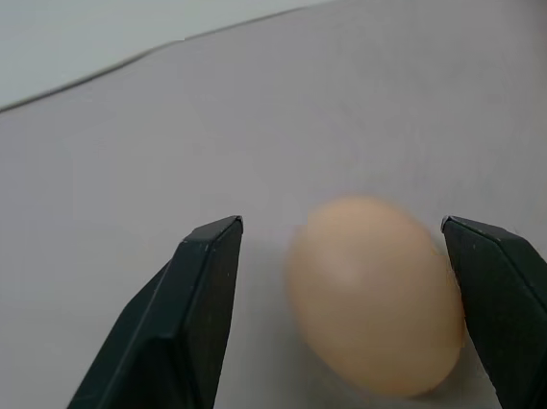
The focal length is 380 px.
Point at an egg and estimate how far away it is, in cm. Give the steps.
Location: (372, 290)
Edges: (340, 200), (410, 396)
Span in pixels = √((410 − 340)² + (396 − 200)²) = 208 px
Real span ≈ 4.7 cm
Distance = focal length × real span ÷ span in pixels = 380 × 4.7 ÷ 208 = 8.6 cm
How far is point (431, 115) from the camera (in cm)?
13.6
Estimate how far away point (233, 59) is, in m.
0.168
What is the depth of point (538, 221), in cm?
10.7
